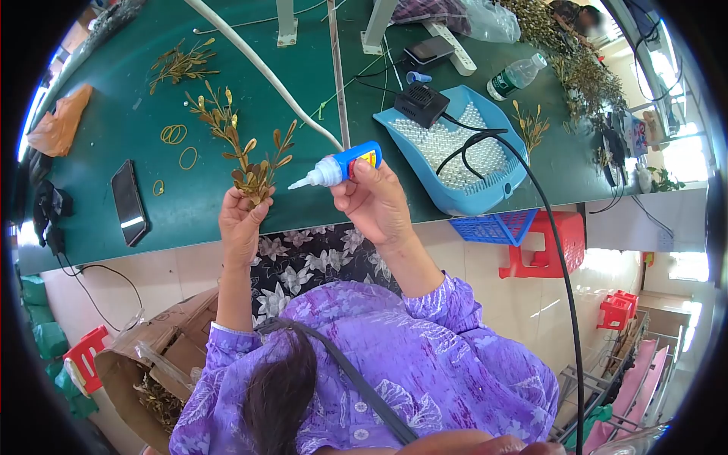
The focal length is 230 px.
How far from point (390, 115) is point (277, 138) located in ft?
0.720

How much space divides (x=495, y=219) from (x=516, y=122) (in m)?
0.522

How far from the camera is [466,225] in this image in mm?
1164

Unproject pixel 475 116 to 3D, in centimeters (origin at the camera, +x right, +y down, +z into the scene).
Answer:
(22.7, -24.4, 42.6)

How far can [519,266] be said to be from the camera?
4.194 feet

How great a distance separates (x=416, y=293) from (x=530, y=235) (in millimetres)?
1634

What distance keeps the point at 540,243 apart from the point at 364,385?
69.28 inches

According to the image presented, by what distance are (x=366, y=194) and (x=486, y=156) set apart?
0.979 feet

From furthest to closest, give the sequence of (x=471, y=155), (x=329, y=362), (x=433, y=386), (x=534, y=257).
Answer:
(x=534, y=257) → (x=471, y=155) → (x=329, y=362) → (x=433, y=386)

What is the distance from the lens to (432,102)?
0.351 metres

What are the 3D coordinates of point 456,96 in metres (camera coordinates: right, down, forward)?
(0.188, -0.288, 0.425)

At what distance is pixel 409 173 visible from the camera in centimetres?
38.9

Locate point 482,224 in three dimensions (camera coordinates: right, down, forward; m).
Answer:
(0.538, -0.019, 1.023)

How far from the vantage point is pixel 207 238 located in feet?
1.057

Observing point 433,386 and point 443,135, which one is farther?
point 443,135

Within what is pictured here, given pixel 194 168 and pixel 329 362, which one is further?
pixel 194 168

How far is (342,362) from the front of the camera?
0.224m

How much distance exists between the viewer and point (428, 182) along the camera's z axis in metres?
0.359

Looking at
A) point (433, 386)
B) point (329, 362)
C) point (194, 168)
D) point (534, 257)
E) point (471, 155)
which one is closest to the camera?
point (433, 386)

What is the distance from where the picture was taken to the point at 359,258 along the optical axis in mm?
558

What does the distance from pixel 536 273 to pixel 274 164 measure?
152.2 centimetres

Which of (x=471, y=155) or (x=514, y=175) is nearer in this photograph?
(x=514, y=175)

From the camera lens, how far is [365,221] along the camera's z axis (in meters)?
0.271
